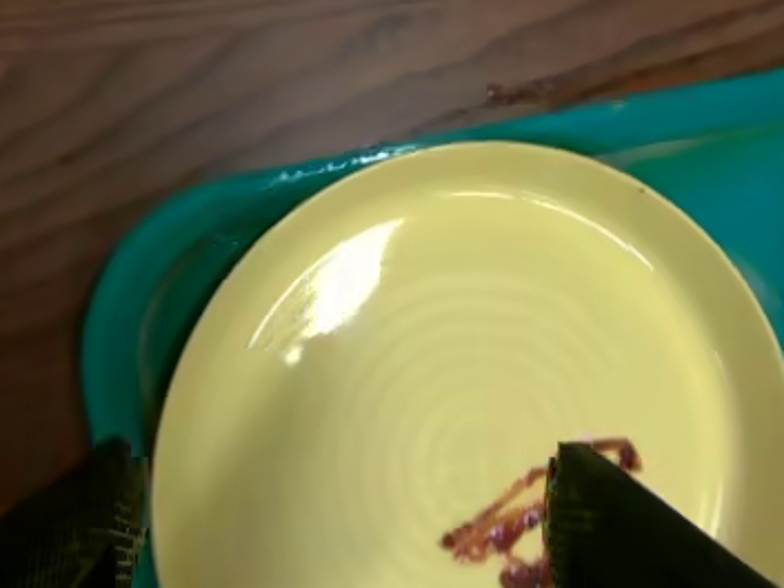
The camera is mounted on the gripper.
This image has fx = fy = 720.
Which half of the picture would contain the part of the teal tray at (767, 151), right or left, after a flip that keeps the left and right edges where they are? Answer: right
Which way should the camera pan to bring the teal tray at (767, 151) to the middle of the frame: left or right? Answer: right
